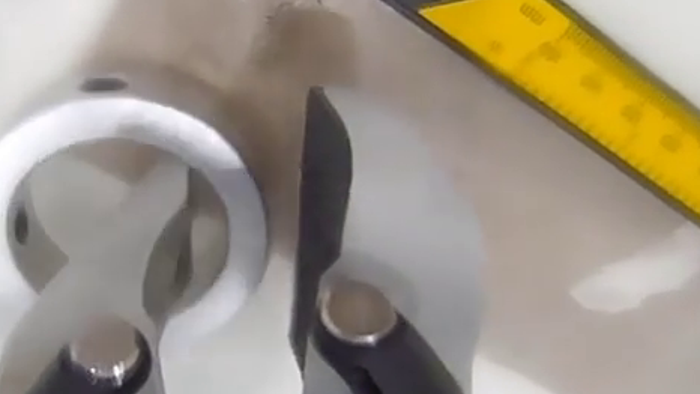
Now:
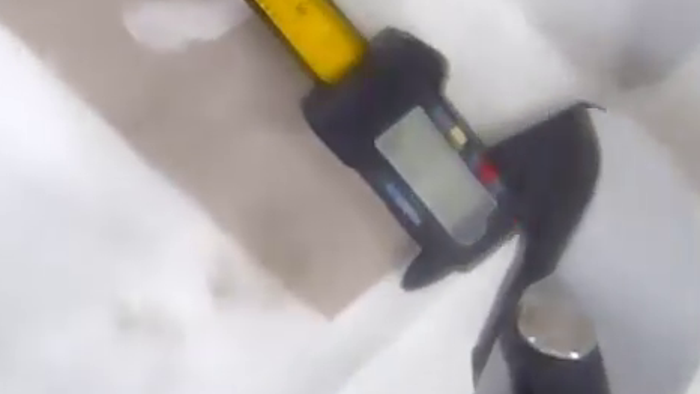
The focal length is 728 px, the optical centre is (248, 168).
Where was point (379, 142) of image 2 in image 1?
out of view
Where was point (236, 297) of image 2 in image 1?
out of view
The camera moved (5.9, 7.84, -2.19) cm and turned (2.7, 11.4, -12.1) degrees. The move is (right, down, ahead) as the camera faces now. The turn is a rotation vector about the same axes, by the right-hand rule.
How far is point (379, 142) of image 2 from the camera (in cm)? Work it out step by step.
In image 1: out of view, so can't triangulate
Depth by eye ≈ 18.2 cm
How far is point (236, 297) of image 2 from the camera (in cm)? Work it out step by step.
In image 1: out of view, so can't triangulate
Depth by eye ≈ 21.7 cm
